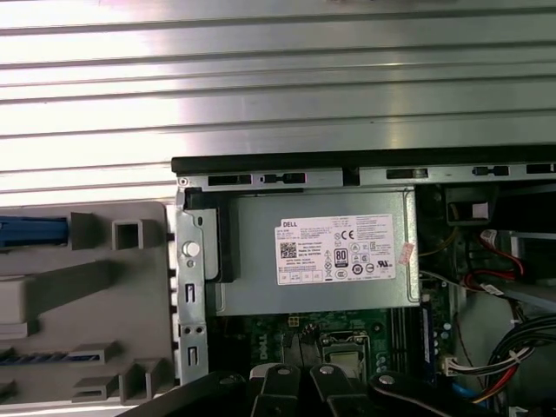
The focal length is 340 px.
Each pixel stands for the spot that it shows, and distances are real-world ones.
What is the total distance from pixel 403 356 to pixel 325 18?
1.242 ft

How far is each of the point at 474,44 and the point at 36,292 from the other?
493mm

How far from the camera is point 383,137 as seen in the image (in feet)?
1.264

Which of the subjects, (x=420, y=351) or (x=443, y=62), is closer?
(x=420, y=351)

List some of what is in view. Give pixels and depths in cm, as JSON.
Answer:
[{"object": "power supply box", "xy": [313, 261], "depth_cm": 22.2}, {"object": "grey holder", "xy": [105, 295], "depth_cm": 36.7}]

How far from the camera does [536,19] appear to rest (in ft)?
1.282

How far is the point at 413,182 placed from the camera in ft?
0.709

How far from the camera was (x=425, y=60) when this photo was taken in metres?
0.388

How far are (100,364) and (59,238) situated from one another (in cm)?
13.2

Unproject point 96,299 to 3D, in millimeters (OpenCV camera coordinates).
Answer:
(-195, 93, 366)

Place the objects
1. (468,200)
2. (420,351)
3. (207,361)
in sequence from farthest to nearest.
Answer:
(420,351), (468,200), (207,361)

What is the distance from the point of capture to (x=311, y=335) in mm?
357

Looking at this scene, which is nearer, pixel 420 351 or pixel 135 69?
pixel 420 351

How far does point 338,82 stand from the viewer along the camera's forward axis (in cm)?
38.6

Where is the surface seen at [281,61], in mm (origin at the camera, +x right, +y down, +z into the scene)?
(3, -170, 384)

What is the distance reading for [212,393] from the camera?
0.097 metres

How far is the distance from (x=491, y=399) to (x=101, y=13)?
1.857 feet

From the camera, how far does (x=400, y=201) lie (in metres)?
0.224
